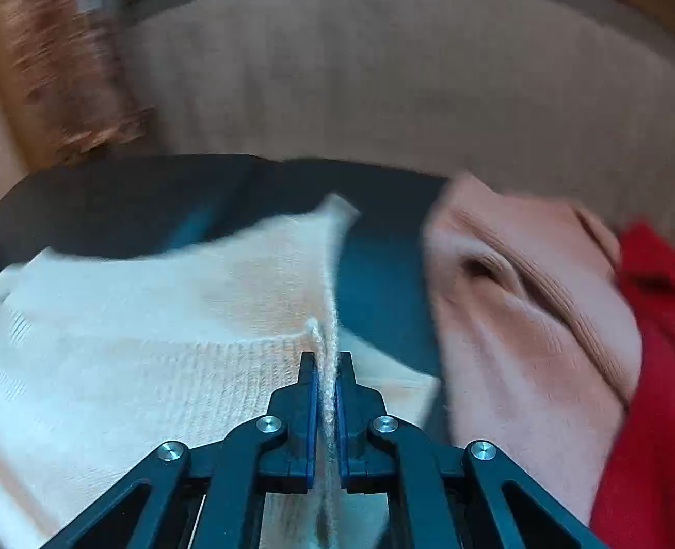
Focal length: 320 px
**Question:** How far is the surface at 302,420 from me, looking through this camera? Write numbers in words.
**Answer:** three inches

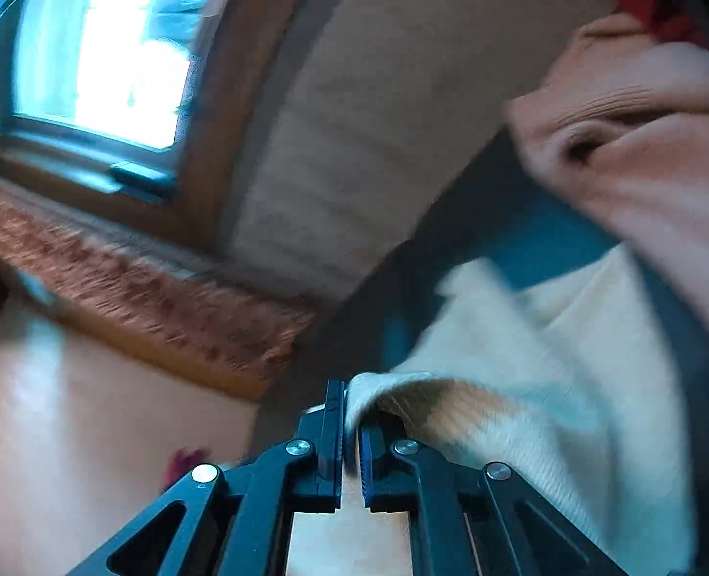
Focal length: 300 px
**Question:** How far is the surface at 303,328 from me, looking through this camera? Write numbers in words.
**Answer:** twenty-nine inches

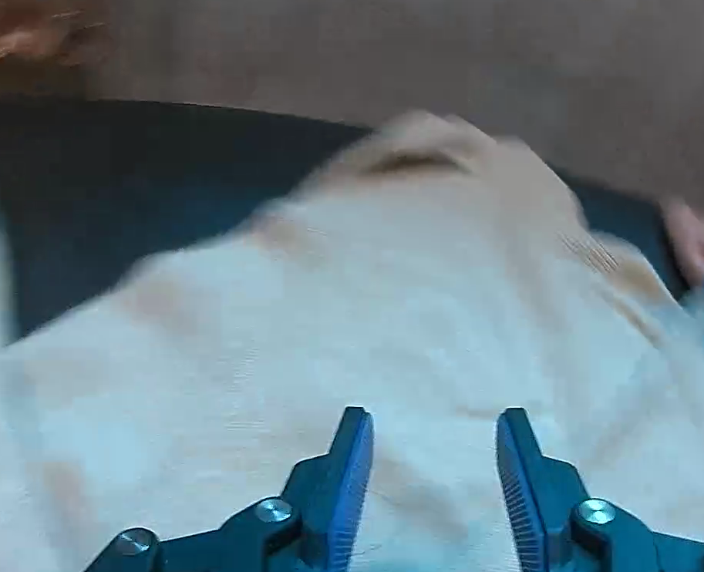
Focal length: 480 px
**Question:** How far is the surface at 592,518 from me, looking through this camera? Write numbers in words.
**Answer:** three inches

